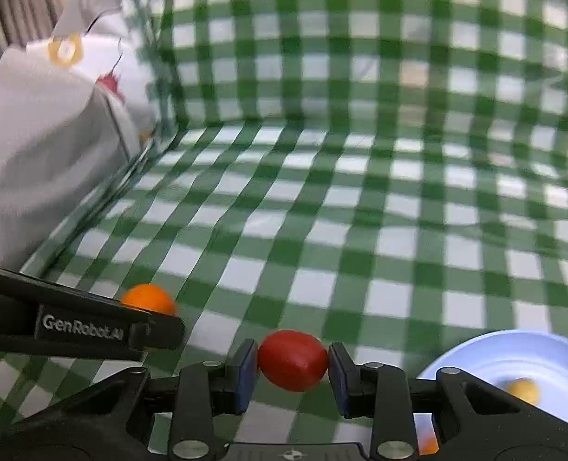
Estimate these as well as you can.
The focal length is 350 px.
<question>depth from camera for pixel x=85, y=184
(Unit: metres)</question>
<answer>0.377 metres</answer>
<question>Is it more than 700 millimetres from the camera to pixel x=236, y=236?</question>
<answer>no</answer>
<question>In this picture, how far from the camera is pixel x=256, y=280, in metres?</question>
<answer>0.286 metres</answer>
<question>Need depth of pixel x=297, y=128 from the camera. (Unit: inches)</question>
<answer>18.4 inches</answer>
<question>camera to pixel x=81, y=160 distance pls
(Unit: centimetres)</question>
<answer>36.9 centimetres</answer>
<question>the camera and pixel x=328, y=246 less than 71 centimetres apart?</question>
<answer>yes</answer>
